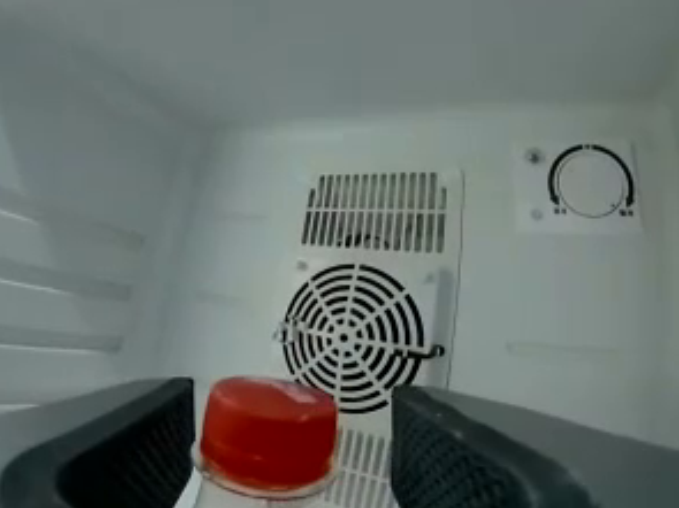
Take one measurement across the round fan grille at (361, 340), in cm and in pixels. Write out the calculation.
Real size ≈ 8.1 cm
Edges: (294, 294), (414, 376)
Size in pixels = √((414 − 294)² + (376 − 294)²) = 145 px
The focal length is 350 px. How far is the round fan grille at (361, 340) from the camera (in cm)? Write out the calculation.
Depth = focal length × real size / size in pixels = 350 × 8.1 / 145 = 19.6 cm
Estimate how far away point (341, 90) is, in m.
0.203
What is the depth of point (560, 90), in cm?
15.3
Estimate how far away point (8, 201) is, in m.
0.177
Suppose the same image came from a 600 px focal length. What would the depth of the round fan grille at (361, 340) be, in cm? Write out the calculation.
Depth = focal length × real size / size in pixels = 600 × 8.1 / 145 = 33.5 cm
